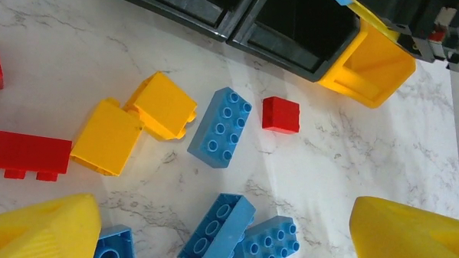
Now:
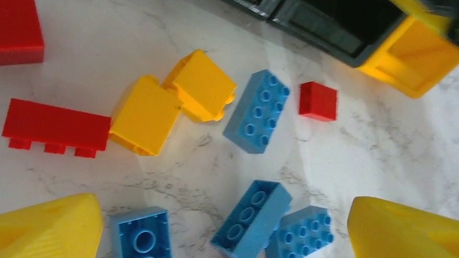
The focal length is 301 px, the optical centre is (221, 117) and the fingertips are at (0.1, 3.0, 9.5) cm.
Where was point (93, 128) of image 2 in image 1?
[54, 152]
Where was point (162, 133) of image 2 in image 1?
[124, 153]
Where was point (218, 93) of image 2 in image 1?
[178, 113]
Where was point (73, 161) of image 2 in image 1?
[35, 185]
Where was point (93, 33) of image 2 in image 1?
[54, 58]
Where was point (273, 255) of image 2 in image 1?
out of view
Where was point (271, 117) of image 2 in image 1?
[233, 132]
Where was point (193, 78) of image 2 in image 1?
[153, 99]
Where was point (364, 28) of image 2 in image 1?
[319, 46]
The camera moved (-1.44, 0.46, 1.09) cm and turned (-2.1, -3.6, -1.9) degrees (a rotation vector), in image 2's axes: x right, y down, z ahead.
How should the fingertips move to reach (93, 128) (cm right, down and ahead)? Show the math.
Match in image 1: (54, 152)
Lens distortion: small, but the shift is too small to rely on once the turn is undone
Depth by eye ≈ 16.1 cm
Right of the camera = (x − centre x) × depth / focal length = (93 − 221) × 16.1 / 301 = -6.8 cm
Down from the camera = (y − centre y) × depth / focal length = (128 − 117) × 16.1 / 301 = 0.6 cm
From the fingertips = (right, down, depth) − fingertips = (-6.8, 0.6, 16.1) − (0.1, 3.0, 9.5) = (-6.9, -2.4, 6.6) cm
Would closing now pinch that exact spot? no
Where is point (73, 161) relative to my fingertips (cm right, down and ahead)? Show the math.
Match in image 1: (35, 185)
Lens distortion: small, but the shift is too small to rely on once the turn is undone
Depth by eye ≈ 18.3 cm
Right of the camera = (x − centre x) × depth / focal length = (73 − 221) × 18.3 / 301 = -9.0 cm
Down from the camera = (y − centre y) × depth / focal length = (161 − 117) × 18.3 / 301 = 2.7 cm
From the fingertips = (right, down, depth) − fingertips = (-9.0, 2.7, 18.3) − (0.1, 3.0, 9.5) = (-9.1, -0.3, 8.8) cm
Would closing now pinch that exact spot? no
